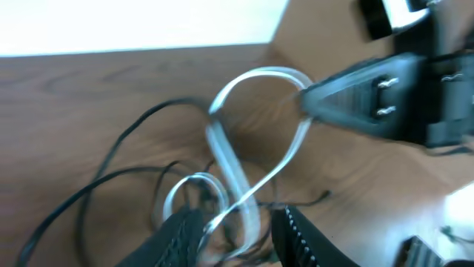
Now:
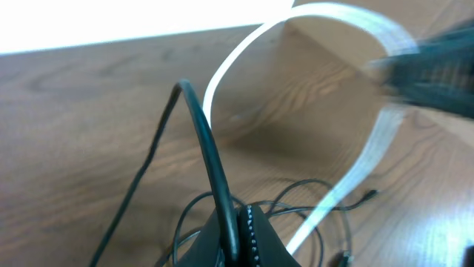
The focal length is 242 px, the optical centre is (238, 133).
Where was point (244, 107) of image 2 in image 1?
[227, 116]
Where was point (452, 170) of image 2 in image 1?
[399, 179]
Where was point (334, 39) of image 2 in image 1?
[309, 62]
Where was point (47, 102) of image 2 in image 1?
[57, 102]
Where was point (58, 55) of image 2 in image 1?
[66, 61]
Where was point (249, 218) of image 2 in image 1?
on the gripper
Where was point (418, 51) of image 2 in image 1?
moved
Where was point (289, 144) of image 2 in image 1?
[264, 150]
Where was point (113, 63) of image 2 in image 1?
[114, 71]
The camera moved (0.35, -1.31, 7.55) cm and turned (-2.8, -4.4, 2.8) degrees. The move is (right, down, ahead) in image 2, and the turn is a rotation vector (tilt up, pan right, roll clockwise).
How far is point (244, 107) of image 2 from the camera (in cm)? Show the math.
Match in image 1: (227, 116)
Lens distortion: small
Without the rotation = (227, 116) rotated by (2.8, 4.4, -2.8) degrees = (244, 104)
Parallax in y = 104 - 107 = -3 px, too small to triangulate
Depth by eye ≈ 48.7 cm
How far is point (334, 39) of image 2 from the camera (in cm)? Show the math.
Match in image 1: (309, 62)
Lens distortion: small
Without the rotation = (309, 62) rotated by (2.8, 4.4, -2.8) degrees = (327, 43)
Parallax in x = 327 - 334 = -7 px, too small to triangulate
Depth by eye ≈ 79.9 cm
